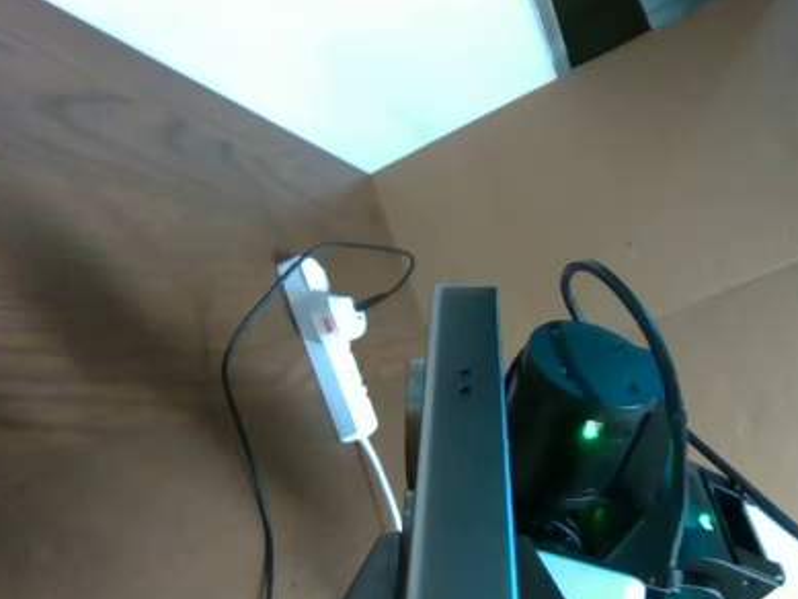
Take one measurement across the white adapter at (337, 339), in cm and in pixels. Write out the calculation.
True size ≈ 20.2 cm
Endpoints: (307, 259), (373, 431)
Size in the image = sqrt((373 - 307)^2 + (431 - 259)^2) = 184 px
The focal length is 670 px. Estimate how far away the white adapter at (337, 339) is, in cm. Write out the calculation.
Depth = focal length * true size / size in the image = 670 * 20.2 / 184 = 73.6 cm
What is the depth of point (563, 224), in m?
1.047
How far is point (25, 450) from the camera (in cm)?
36.7
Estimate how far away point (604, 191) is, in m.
1.028
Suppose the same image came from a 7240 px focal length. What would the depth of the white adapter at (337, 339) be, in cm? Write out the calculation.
Depth = focal length * true size / size in the image = 7240 * 20.2 / 184 = 794.8 cm
